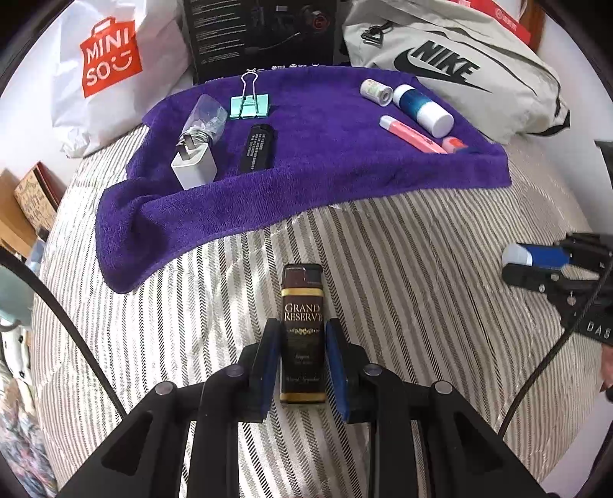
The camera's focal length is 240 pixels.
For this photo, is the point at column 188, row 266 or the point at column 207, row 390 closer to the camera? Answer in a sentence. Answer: Between the point at column 188, row 266 and the point at column 207, row 390, the one that comes first in depth is the point at column 207, row 390.
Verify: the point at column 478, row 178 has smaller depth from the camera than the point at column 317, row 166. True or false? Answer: False
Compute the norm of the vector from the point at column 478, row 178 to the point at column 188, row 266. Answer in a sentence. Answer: The actual distance between the point at column 478, row 178 and the point at column 188, row 266 is close to 0.252 metres.
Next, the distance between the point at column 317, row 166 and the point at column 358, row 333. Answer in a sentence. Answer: Measured point to point, the point at column 317, row 166 and the point at column 358, row 333 are 0.099 metres apart.
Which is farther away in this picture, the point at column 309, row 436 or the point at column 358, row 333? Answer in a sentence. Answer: When the point at column 309, row 436 and the point at column 358, row 333 are compared by camera distance, the farther is the point at column 358, row 333.
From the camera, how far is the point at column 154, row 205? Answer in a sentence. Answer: The camera is separated from the point at column 154, row 205 by 0.118 metres.
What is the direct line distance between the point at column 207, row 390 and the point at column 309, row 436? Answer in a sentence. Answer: Measured point to point, the point at column 207, row 390 and the point at column 309, row 436 are 0.069 metres apart.
